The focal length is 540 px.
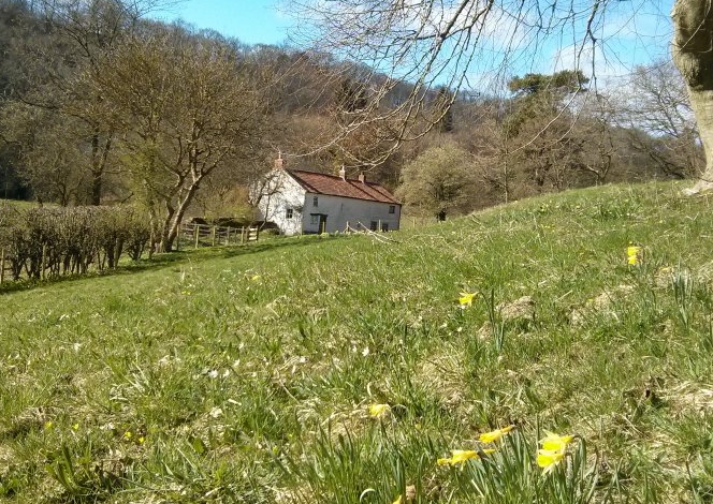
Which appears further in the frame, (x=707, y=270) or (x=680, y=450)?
(x=707, y=270)

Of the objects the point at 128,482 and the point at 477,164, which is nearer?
the point at 128,482

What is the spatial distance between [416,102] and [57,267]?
22.4m

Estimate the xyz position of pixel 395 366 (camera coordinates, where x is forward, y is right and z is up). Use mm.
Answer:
(2858, 204, -598)

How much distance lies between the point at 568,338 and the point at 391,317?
1.24 metres

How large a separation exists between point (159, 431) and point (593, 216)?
236 inches

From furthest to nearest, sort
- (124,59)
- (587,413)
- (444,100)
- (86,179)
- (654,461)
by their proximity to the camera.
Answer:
(86,179), (124,59), (444,100), (587,413), (654,461)

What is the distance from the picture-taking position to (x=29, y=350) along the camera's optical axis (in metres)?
5.27

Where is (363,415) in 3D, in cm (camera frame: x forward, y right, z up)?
(239, 3, -71)

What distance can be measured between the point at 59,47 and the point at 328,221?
27845 millimetres

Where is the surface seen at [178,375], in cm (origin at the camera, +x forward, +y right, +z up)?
(339, -111, -77)

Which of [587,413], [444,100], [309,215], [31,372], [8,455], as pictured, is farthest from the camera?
[309,215]

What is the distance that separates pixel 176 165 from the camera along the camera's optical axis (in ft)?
98.7

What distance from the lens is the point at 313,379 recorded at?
2.94 metres

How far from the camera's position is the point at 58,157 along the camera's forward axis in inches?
1527

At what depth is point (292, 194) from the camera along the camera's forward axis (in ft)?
179

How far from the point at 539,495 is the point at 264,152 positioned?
30752 millimetres

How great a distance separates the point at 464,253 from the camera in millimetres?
5506

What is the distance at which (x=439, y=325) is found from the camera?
3.44 metres

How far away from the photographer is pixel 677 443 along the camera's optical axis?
1763 millimetres

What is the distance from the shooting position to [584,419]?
79.6 inches

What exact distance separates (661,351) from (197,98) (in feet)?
94.0

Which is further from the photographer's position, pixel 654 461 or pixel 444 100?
pixel 444 100
